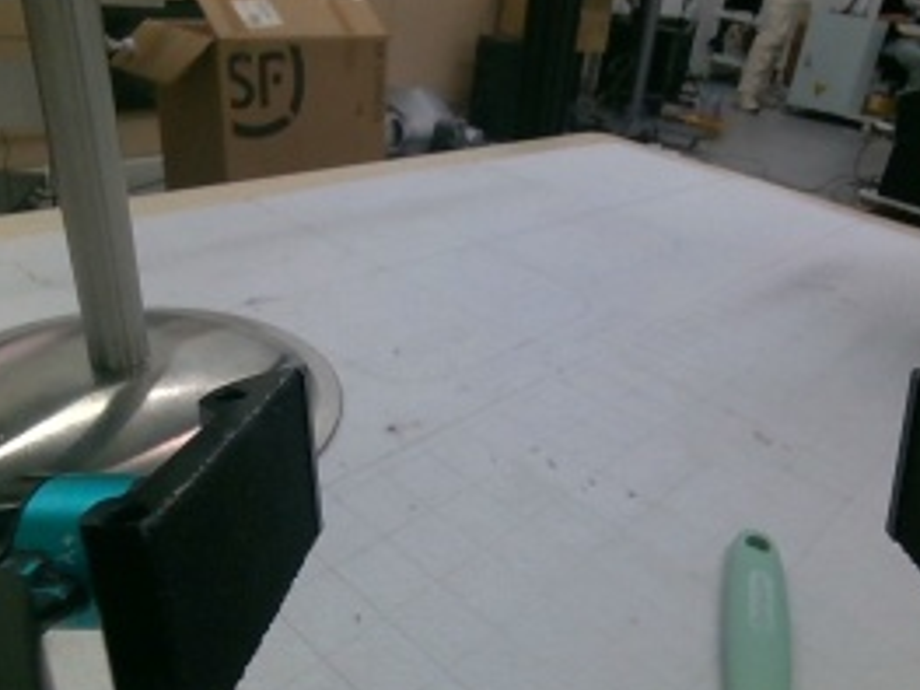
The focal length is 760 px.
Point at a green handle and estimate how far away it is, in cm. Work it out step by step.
Position in the image: (757, 597)
Edges: (725, 661), (788, 661)
Size in the image = 788 - 725 = 63 px
True size ≈ 1.7 cm
Depth = focal length * true size / size in the image = 760 * 1.7 / 63 = 20.5 cm
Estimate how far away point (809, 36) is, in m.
4.91
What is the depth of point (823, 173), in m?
3.61
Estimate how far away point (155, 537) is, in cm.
6.2
